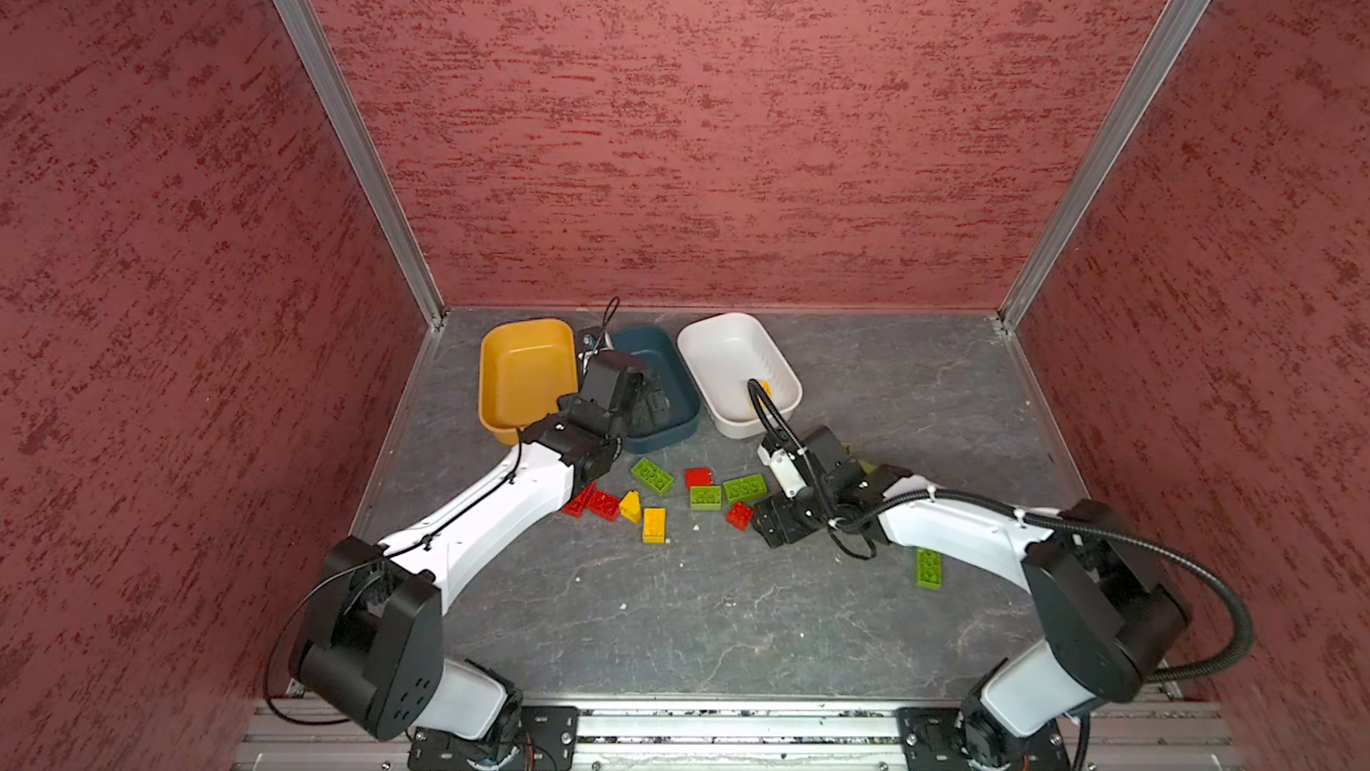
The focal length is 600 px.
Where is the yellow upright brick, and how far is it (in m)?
(654, 519), 0.942 m
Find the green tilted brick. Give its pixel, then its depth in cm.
(645, 469), 98.5 cm
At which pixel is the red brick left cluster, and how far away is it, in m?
(604, 507), 0.946 m
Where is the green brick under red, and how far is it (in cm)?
(699, 497), 95.9 cm
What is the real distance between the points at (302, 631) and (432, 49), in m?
0.787
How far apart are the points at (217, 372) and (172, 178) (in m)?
0.217
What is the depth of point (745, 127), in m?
0.959
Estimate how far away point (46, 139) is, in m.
0.518
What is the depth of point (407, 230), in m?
1.119
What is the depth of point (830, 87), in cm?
90.7
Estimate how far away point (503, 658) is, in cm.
81.6
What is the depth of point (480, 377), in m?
1.044
